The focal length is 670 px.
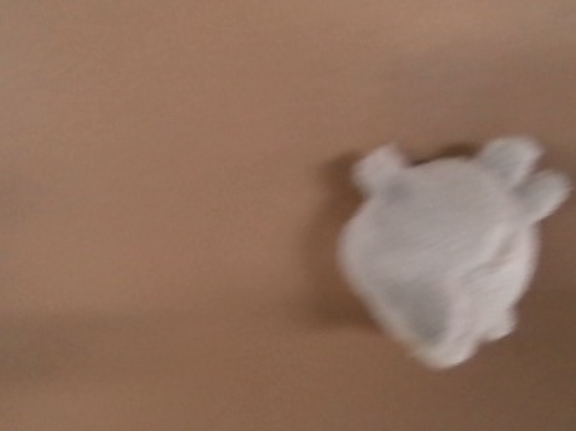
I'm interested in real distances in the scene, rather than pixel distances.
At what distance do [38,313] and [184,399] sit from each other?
8.8cm

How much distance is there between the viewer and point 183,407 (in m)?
0.354

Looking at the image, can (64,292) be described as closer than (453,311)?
No

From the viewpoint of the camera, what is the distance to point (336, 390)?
14.23 inches

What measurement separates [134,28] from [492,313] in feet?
0.717

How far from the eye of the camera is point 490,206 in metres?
0.299

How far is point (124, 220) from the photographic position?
338 mm

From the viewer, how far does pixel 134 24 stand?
327mm

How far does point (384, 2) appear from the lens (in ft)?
1.110

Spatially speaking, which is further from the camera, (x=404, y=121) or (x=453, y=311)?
(x=404, y=121)

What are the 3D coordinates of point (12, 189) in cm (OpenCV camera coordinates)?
(-13.8, -1.3, 33.0)

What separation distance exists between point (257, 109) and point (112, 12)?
84 mm

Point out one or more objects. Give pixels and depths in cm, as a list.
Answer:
- loose toy (442, 249): 29.8 cm

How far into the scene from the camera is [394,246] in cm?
30.4

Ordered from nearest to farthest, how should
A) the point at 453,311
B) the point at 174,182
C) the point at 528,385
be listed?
the point at 453,311, the point at 174,182, the point at 528,385

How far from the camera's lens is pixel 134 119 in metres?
0.332

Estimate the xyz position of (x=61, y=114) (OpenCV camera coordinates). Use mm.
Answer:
(-112, -50, 328)

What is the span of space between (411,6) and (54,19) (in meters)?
0.178
